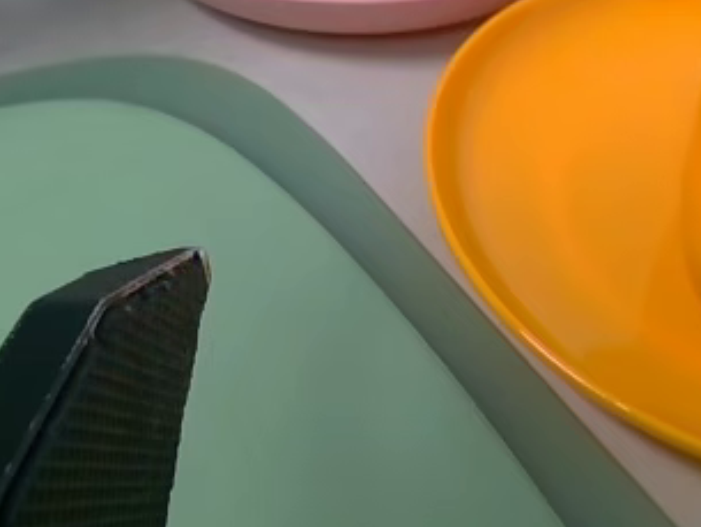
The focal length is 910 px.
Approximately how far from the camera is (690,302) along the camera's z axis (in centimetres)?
20.9

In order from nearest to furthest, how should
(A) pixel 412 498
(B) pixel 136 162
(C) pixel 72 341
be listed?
(C) pixel 72 341
(A) pixel 412 498
(B) pixel 136 162

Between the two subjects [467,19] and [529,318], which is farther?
[467,19]

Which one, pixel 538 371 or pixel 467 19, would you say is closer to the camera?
pixel 538 371

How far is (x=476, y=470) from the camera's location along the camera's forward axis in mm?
186

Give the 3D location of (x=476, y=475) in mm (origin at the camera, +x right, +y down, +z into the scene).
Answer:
(26, 43, 185)

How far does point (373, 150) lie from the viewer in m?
0.260

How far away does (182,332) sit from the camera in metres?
0.096

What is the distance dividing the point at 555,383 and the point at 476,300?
29 millimetres

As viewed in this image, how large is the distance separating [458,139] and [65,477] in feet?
0.631

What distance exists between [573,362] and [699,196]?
5.0 cm

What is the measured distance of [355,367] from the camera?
0.206 meters

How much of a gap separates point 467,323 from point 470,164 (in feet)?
0.164

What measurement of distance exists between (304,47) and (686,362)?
6.42 inches

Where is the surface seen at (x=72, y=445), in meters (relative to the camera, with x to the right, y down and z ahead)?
(-0.020, 0.013, 0.069)

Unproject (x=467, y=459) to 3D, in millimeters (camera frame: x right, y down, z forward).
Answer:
(25, 40, 188)

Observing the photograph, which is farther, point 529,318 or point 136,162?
point 136,162

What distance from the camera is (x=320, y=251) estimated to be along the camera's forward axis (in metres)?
0.231

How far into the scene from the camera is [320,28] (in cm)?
29.2

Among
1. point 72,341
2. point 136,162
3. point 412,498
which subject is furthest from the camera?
point 136,162

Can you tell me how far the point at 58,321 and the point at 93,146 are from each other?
0.196 m

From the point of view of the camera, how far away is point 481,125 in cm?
25.3

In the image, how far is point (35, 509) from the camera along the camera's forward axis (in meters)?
0.064
